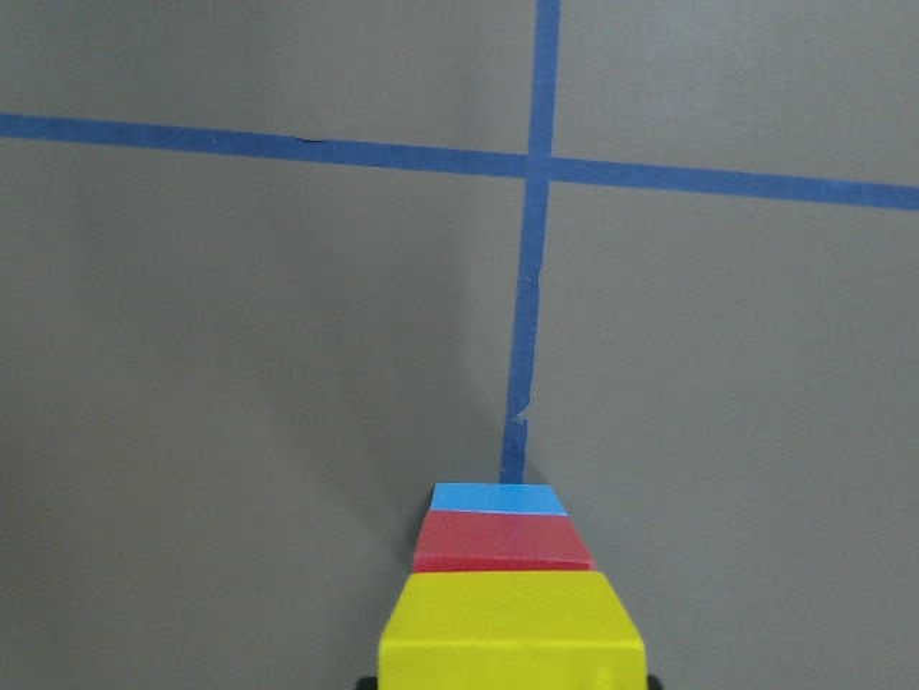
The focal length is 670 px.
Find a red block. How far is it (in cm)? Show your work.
Location: (457, 539)
Edges: (418, 541), (582, 541)
Apparent size = 582 - 418 = 164 px
True size ≈ 5.0 cm
Depth = focal length × true size / apparent size = 670 × 5.0 / 164 = 20.4 cm
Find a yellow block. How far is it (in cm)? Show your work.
Location: (524, 628)
Edges: (385, 630), (636, 630)
Apparent size = 636 - 385 = 251 px
True size ≈ 5.6 cm
Depth = focal length × true size / apparent size = 670 × 5.6 / 251 = 14.9 cm
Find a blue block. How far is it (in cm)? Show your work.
Location: (521, 499)
Edges: (433, 496), (559, 500)
Apparent size = √((559 - 433)² + (500 - 496)²) = 126 px
True size ≈ 4.8 cm
Depth = focal length × true size / apparent size = 670 × 4.8 / 126 = 25.5 cm
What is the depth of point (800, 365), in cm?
27.8
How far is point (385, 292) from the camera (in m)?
0.278
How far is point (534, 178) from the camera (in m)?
0.278
